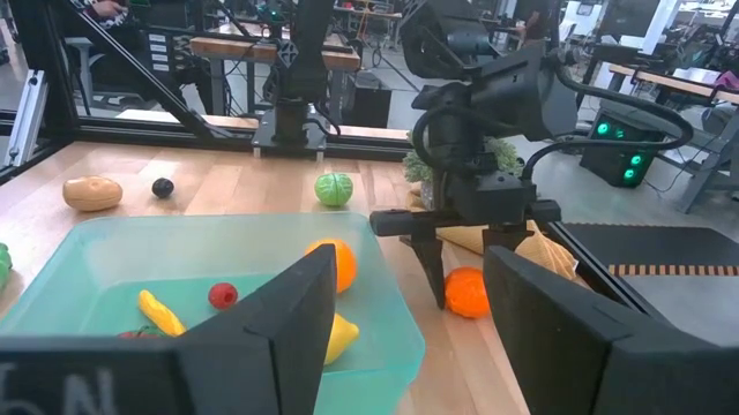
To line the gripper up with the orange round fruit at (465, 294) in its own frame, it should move 8.2 centimetres to the right and 15.0 centimetres down.
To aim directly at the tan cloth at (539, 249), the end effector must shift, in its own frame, down.
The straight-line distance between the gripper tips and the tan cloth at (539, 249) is 37.1 centimetres.
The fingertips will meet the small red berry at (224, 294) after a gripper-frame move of 13.9 centimetres to the left, 13.6 centimetres down and 18.6 centimetres forward.
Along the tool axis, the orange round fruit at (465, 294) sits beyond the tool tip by 20.7 centimetres.
